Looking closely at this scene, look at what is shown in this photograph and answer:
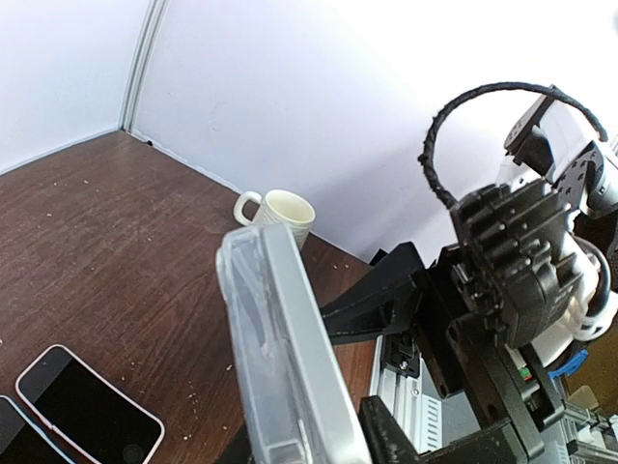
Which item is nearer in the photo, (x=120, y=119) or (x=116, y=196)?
(x=116, y=196)

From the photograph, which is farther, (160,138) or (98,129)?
(160,138)

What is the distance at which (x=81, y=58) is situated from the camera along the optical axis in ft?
1.492

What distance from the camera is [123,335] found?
31.7 cm

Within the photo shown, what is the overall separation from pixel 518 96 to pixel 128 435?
759 millimetres

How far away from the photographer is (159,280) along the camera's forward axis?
40.3cm

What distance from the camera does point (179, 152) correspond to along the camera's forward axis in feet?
2.379

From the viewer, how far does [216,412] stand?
0.995ft

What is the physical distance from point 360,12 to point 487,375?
24.27 inches

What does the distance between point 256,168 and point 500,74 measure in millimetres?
541

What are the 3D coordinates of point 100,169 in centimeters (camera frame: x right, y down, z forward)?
(-41.2, -13.7, 51.5)

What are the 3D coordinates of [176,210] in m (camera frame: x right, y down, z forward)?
(-0.247, -0.055, 0.531)

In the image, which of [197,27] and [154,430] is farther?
[197,27]

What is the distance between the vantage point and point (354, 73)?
55.9cm

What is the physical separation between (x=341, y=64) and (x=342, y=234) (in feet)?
1.180

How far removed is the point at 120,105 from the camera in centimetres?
64.7

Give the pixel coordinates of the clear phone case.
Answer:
(261, 319)

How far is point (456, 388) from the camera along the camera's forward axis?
15.2 cm
